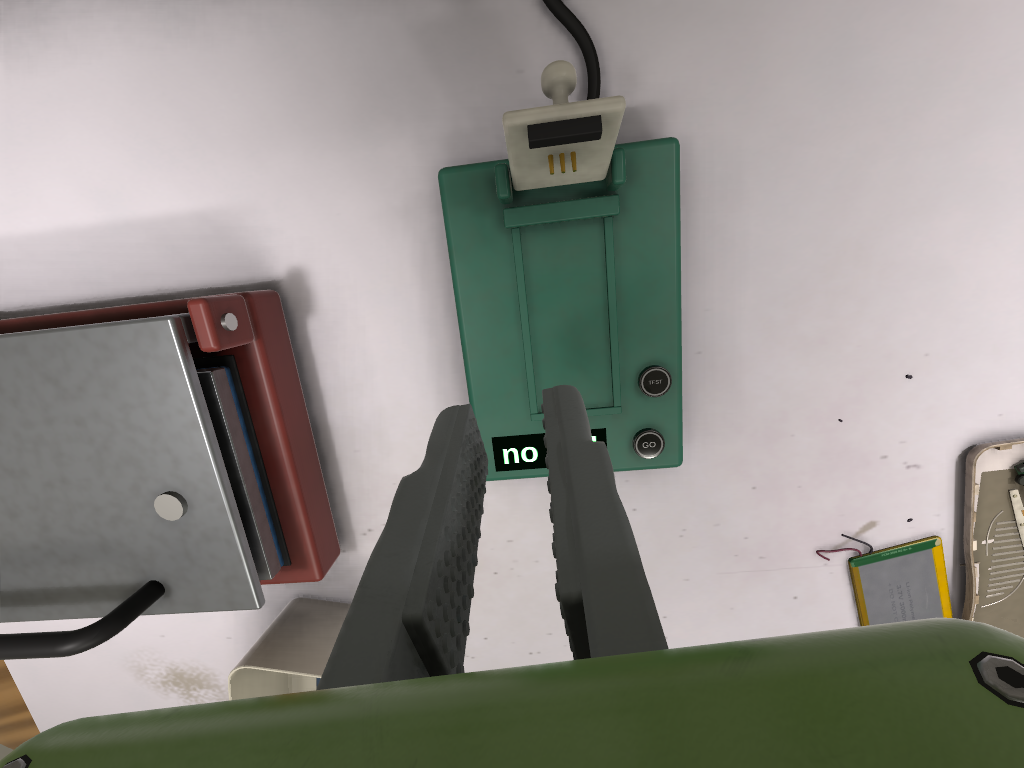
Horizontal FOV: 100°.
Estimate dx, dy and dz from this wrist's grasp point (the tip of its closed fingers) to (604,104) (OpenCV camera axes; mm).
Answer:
(28, -95, -9)

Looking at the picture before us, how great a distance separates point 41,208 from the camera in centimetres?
24.0

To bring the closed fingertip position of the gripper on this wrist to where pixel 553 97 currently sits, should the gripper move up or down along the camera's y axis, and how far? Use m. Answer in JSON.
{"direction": "up", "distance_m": 0.103}

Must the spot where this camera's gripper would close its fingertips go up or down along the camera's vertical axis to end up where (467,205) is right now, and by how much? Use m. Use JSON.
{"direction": "up", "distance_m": 0.089}

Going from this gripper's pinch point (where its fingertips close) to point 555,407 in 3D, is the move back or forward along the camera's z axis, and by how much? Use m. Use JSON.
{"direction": "back", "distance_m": 0.031}

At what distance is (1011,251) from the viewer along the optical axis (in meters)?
0.219

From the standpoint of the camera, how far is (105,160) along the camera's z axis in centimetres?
23.2

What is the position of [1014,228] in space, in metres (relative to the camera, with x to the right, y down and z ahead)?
(0.252, -0.078, 0.217)

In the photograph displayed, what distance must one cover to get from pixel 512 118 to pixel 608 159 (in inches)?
1.86

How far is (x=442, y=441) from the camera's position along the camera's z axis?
4.39 inches

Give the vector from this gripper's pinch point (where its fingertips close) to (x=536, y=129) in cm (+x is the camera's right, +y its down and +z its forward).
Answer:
(0.7, -9.0, -0.5)

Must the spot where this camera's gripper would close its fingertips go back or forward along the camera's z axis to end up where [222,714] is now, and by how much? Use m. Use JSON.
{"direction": "back", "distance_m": 0.099}

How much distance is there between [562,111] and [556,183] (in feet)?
0.151

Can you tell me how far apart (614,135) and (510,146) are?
0.121 ft

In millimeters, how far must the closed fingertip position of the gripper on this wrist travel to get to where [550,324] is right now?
77

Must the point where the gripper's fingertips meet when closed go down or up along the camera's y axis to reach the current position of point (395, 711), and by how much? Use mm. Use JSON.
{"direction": "down", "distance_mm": 26}

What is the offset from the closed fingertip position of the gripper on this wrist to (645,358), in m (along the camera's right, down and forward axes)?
(0.065, -0.019, 0.067)

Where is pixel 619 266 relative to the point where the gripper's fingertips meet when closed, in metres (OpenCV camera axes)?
(0.050, -0.062, 0.057)

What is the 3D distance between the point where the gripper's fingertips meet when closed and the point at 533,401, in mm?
75

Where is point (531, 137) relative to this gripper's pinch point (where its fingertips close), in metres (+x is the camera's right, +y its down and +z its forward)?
(0.005, -0.087, -0.005)
